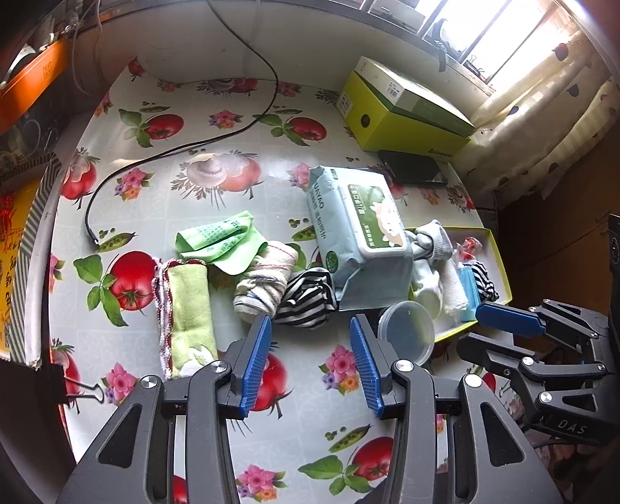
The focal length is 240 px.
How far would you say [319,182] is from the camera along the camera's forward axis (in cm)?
26.9

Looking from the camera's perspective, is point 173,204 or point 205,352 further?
point 173,204

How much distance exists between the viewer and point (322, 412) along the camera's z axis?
22.0cm

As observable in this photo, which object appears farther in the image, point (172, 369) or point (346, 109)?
point (346, 109)

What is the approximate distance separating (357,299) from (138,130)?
41.1 centimetres

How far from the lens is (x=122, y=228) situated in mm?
222

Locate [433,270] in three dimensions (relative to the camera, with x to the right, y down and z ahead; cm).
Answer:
(16.4, 1.3, 28.1)

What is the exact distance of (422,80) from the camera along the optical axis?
397 millimetres

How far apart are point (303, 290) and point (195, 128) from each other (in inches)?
11.96

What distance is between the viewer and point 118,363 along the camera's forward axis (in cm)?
17.4

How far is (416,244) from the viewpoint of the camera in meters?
0.28

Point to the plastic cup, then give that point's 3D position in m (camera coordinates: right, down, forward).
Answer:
(407, 333), at (0.102, 0.076, 0.222)

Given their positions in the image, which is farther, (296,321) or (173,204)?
(173,204)

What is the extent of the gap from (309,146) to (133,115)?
0.32 meters

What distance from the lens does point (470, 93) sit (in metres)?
0.41

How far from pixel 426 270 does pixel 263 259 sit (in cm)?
19.5

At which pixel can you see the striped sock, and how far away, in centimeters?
(306,297), 23.4 centimeters

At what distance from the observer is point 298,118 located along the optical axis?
0.38 metres

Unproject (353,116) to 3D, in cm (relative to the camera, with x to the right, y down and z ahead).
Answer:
(8.5, -27.1, 38.4)

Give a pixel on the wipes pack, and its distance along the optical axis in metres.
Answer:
(360, 233), 0.233 metres
